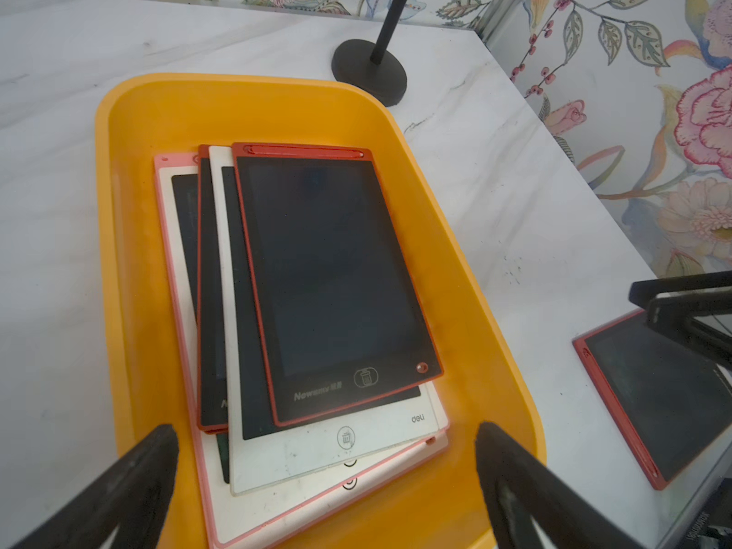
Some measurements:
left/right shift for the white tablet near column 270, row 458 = Left: 37 mm
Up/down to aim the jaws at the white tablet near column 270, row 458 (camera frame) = Down
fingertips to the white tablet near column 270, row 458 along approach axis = 59 mm
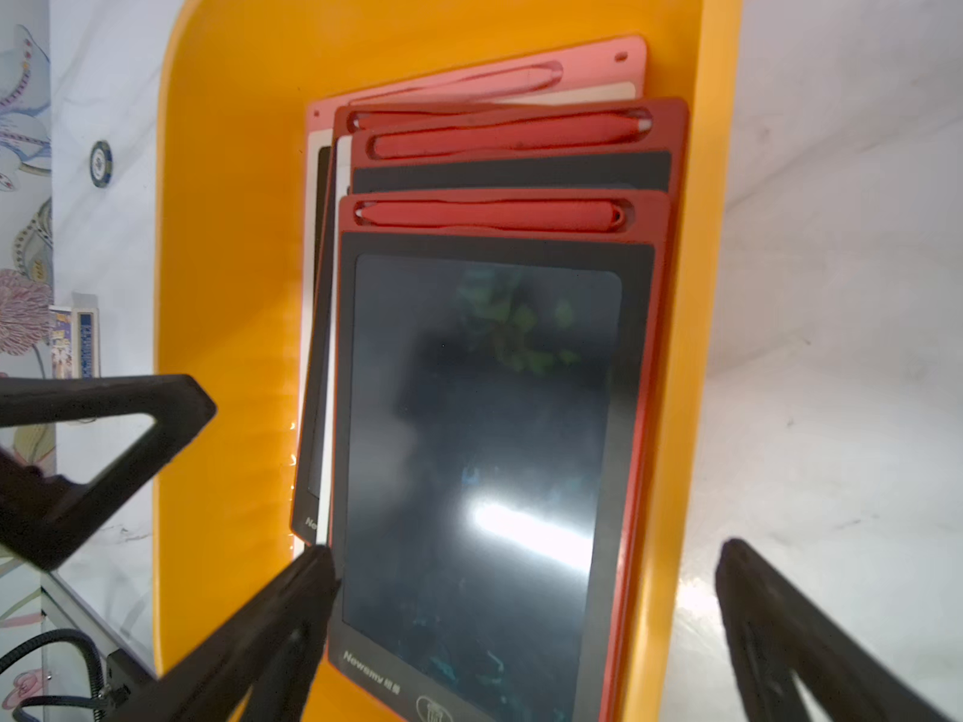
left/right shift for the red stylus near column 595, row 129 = Right: 23 mm
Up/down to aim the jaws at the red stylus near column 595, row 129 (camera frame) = Up
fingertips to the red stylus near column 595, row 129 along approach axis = 82 mm
